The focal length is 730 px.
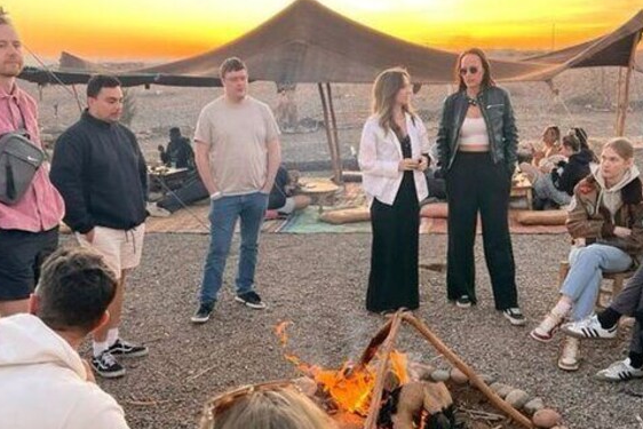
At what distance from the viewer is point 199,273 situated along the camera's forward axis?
23.4 feet

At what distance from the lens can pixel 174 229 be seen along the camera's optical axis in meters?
9.13

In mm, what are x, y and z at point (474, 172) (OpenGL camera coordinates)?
(1158, 321, -5480)

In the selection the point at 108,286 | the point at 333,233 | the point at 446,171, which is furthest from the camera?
the point at 333,233

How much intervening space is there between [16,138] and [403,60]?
25.5ft

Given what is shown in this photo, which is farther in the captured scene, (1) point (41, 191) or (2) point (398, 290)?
(2) point (398, 290)

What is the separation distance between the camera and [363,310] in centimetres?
586

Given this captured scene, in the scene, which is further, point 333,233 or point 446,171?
point 333,233

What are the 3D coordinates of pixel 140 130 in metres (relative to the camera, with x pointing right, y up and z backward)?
(-5.87, 2.71, -23.83)

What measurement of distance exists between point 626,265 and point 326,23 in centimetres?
696

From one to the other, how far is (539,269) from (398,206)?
210 cm

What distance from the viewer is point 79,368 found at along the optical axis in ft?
6.36

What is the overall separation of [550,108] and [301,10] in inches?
837

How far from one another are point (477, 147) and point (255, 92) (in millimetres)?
40902

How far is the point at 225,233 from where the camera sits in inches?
218

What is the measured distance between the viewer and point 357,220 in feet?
30.5

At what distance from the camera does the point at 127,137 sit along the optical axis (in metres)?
4.71

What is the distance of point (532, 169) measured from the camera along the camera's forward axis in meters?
9.66

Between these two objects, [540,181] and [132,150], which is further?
[540,181]

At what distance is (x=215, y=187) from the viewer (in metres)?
5.50

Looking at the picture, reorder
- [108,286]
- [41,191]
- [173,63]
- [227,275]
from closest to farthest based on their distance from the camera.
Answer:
[108,286], [41,191], [227,275], [173,63]

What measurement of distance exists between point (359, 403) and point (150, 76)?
331 inches

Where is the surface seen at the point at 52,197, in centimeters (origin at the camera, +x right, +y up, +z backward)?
(-145, 9, -398)
